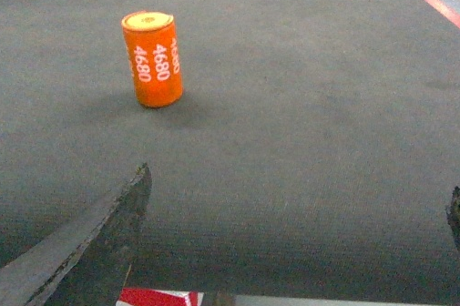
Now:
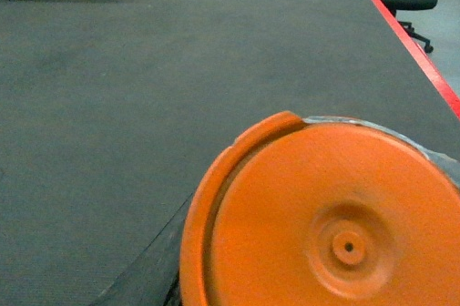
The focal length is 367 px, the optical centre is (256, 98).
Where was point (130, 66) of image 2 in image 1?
out of view
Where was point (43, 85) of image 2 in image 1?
[22, 5]
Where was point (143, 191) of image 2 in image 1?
[117, 78]
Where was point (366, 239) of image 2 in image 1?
out of view
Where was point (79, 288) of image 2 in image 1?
[32, 149]
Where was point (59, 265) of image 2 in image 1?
[13, 131]
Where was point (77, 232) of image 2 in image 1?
[38, 107]
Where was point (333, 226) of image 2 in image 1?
out of view
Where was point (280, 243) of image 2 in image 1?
out of view
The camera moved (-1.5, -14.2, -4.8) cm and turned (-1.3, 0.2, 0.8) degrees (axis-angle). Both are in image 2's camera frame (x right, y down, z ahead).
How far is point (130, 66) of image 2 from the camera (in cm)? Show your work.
Match in image 1: out of view, so can't triangulate
Depth by eye ≈ 72.8 cm
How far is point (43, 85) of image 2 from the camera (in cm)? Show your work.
Match in image 1: (22, 5)
Lens distortion: small
With the camera's turn undone = (22, 5) rotated by (1.3, -0.2, -0.8) degrees = (17, -1)
Parallax in y = -1 - 85 = -86 px
Pixels from centre = -1 - 98 = -99 px
Depth = (focal length × move down - pixels from centre × move ahead) / parallax = (367 × (-14.2) - (-99) × (-4.8)) / (-86) = (-5211.4 - 475.2) / (-86) = -5686.6 / (-86) = 66.1 cm
